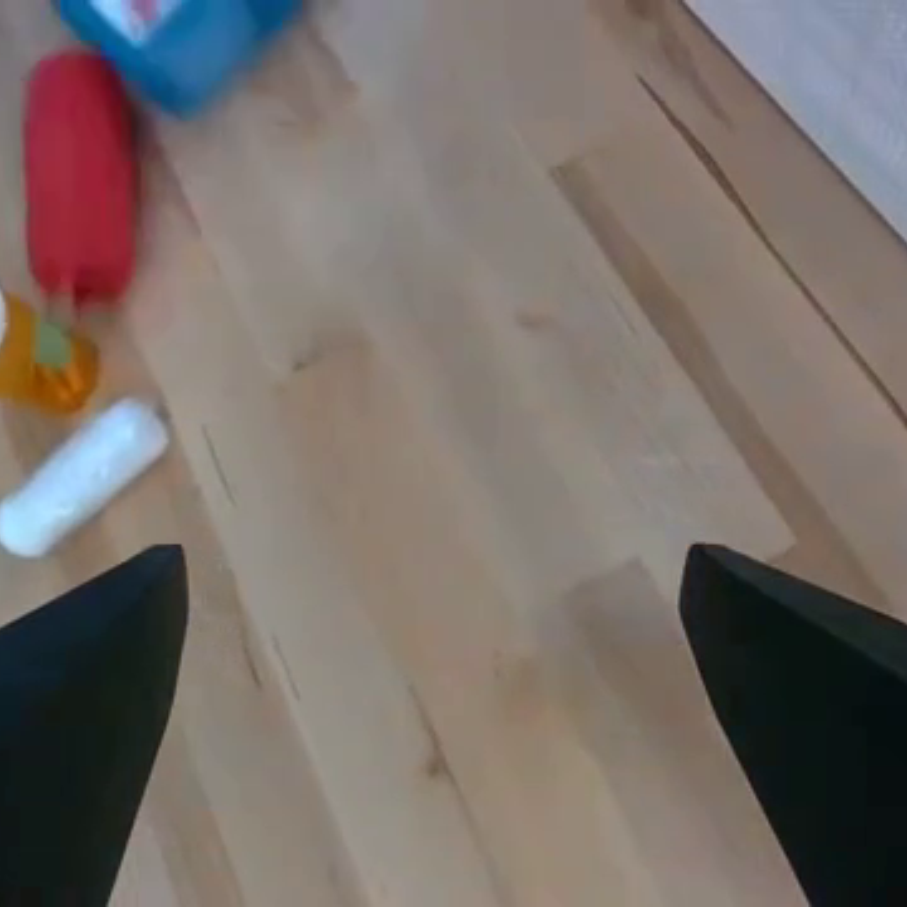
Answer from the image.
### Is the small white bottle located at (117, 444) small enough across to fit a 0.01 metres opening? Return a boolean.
False

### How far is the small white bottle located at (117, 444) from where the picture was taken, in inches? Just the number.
12.7

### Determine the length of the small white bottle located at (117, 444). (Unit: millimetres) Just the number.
82

